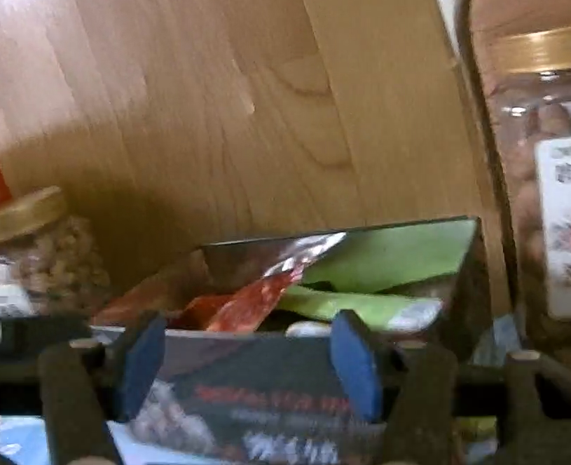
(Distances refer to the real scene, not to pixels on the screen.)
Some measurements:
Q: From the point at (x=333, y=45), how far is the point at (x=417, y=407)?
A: ~12.0 inches.
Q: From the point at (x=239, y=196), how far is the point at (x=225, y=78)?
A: ~3.6 inches.
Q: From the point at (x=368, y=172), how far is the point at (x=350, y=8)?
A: ~4.5 inches.
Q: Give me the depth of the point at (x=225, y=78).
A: ~14.5 inches.
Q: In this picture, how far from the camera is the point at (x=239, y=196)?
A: ~15.9 inches.
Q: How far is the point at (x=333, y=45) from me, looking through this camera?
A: ~13.3 inches.
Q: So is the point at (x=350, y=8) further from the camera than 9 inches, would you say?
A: Yes.
